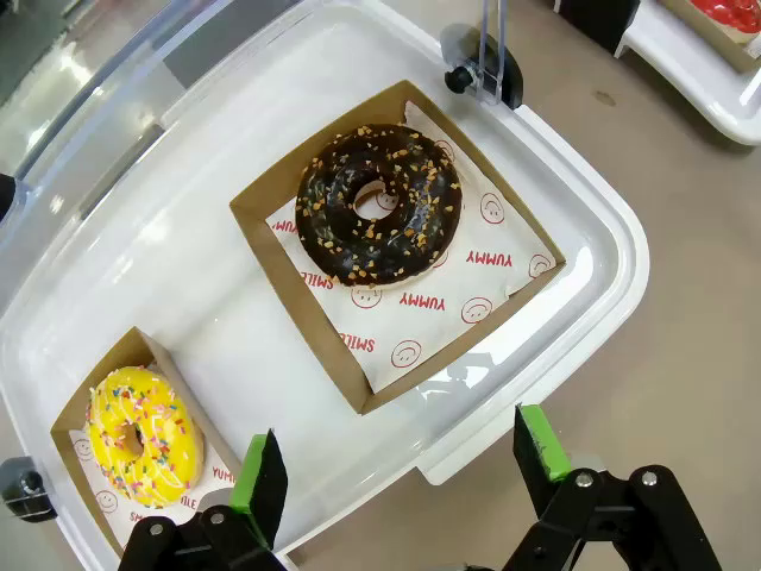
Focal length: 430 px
Prompt: If you measured both the yellow donut located at (146, 440) and the brown cardboard tray located at (276, 187), which would turn out narrower?
[1] the brown cardboard tray
[2] the yellow donut
Response: 2

Prompt: Where the brown cardboard tray located at (276, 187) is the reference, is the yellow donut located at (146, 440) right or left of it in the photo?
[1] right
[2] left
Response: 2

Prompt: To bring the chocolate-iced sprinkled donut located at (358, 250) to the yellow donut located at (146, 440), is the motion to the right or to the left in the image?
[1] left
[2] right
Response: 1

Prompt: Tell me if the brown cardboard tray located at (276, 187) is up or down from the yellow donut located at (146, 440) in this photo.
[1] up
[2] down
Response: 1

